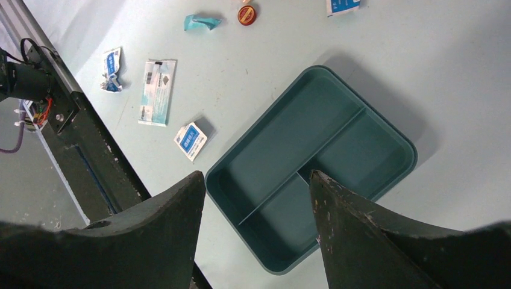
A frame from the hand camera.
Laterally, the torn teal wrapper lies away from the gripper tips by 9.2 cm left.
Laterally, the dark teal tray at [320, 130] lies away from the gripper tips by 7.6 cm right.
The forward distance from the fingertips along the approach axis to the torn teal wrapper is 29.6 cm.
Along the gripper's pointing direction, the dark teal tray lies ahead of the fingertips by 13.2 cm.
